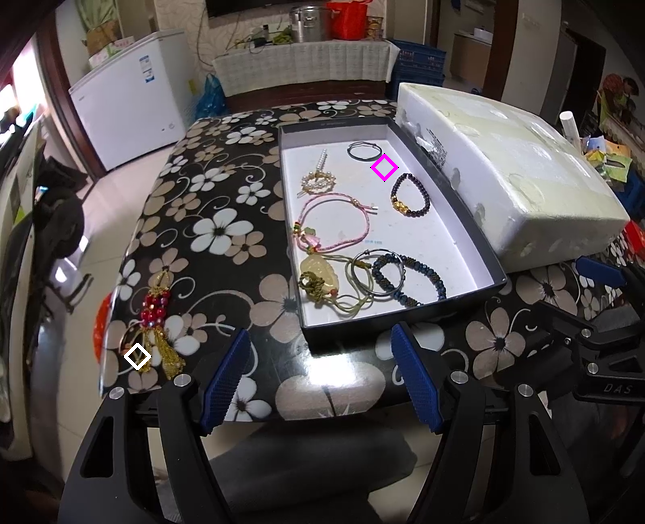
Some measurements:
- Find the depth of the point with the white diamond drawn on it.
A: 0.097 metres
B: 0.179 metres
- B
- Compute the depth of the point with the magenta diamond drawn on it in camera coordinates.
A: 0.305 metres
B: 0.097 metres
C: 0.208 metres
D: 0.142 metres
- A
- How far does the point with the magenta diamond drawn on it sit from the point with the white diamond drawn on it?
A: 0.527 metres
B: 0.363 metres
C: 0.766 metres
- B
